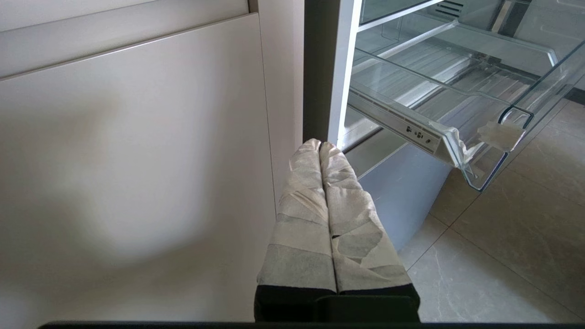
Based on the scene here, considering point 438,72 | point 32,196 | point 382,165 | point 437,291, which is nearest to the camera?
point 32,196

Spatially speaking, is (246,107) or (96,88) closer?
(96,88)

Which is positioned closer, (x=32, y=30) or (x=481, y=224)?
(x=32, y=30)

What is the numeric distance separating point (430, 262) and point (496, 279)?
248 millimetres

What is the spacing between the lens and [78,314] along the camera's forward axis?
1.112 feet

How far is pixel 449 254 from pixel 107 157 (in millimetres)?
1294

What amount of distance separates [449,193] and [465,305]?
0.516 meters

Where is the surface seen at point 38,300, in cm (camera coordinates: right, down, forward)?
(-25.5, 13.3, 29.5)

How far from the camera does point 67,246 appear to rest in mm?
286

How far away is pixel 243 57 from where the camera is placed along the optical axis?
30.9 cm

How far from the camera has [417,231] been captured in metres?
1.272

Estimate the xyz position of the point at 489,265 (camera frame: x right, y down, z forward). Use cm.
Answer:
(78.4, 39.2, 118.2)

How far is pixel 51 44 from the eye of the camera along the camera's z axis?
0.685 ft

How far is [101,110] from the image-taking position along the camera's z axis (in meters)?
0.245

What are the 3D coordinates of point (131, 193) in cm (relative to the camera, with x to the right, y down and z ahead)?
(-16.6, 2.6, 30.3)

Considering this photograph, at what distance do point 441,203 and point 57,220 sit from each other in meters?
1.433

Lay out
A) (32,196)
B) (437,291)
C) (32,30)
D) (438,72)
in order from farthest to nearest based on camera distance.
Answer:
(437,291), (438,72), (32,196), (32,30)

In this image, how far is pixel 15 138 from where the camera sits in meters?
0.216

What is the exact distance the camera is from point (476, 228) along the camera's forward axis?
1.289m

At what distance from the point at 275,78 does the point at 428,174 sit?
0.601m

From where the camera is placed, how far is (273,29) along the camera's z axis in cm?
31.4

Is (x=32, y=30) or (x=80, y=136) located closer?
(x=32, y=30)

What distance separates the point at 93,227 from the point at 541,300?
144.3 cm
